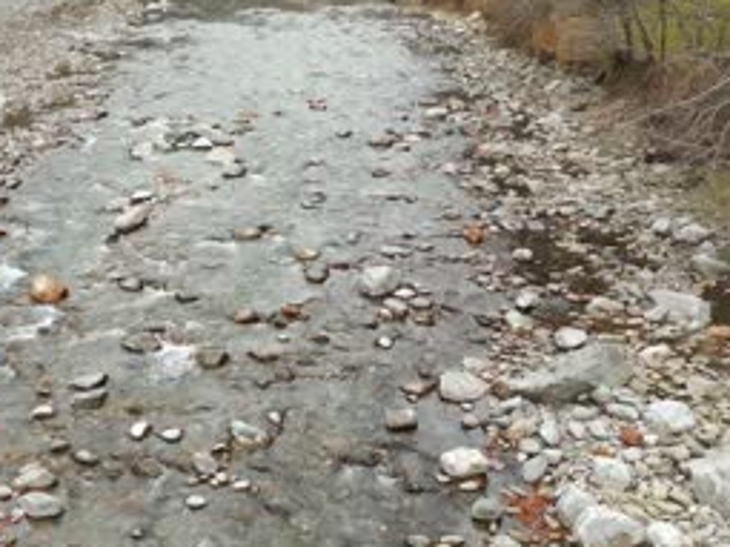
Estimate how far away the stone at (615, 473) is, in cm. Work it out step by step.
Opposite edges: (590, 473), (634, 473)
Actual size: about 35.7 cm
Size in the image = 634 - 590 = 44 px
Focal length: about 960 px
Depth = focal length * actual size / size in the image = 960 * 35.7 / 44 = 778.9 cm
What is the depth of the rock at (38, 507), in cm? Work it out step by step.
Opposite edges: (18, 506), (65, 506)
Actual size: about 38.3 cm
Size in the image = 65 - 18 = 47 px
Depth = focal length * actual size / size in the image = 960 * 38.3 / 47 = 782.3 cm
